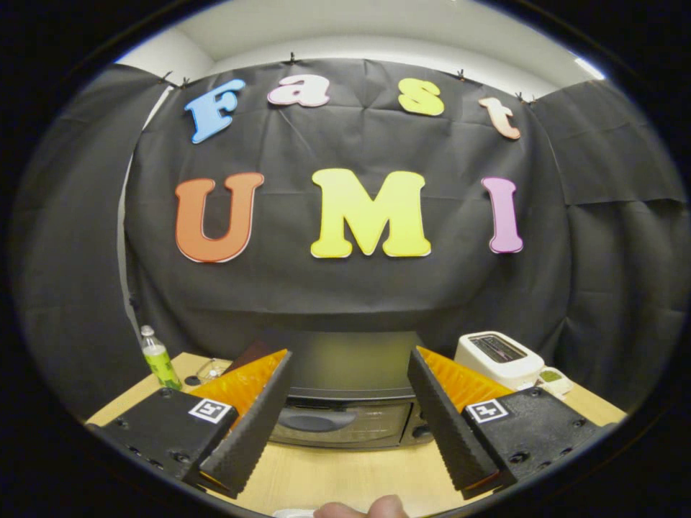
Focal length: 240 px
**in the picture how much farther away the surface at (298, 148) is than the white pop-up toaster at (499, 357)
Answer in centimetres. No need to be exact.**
34 centimetres.

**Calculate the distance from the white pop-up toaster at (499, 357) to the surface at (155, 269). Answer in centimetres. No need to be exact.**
96 centimetres.

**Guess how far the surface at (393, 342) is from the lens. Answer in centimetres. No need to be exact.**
40 centimetres.

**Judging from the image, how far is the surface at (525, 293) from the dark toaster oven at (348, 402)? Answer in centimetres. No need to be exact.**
78 centimetres.

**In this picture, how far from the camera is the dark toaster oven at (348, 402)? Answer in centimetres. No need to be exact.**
23 centimetres.

